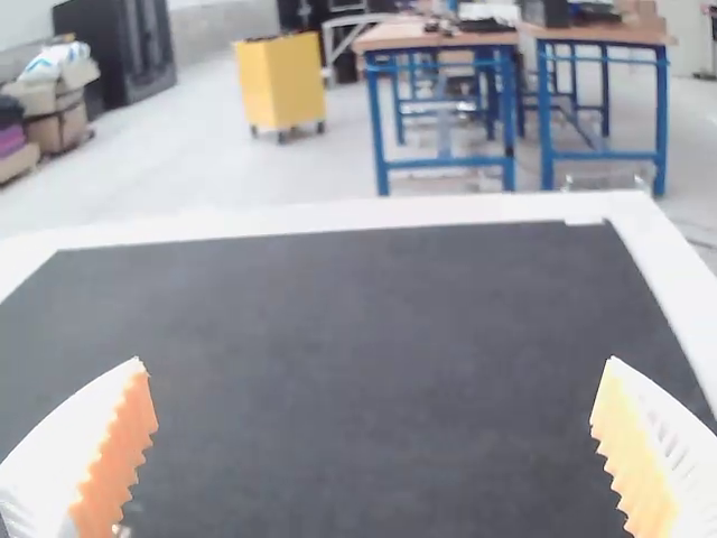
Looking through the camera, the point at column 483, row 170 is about 11.4 feet away.
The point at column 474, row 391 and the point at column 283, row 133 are 14.1 feet apart.
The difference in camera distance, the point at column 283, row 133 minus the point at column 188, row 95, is -8.0 feet.
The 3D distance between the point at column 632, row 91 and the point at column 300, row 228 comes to 18.6 feet.
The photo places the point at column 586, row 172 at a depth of 11.0 feet.
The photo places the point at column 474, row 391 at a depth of 1.9 feet.
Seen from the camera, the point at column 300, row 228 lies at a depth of 3.4 feet.
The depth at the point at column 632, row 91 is 18.2 feet.
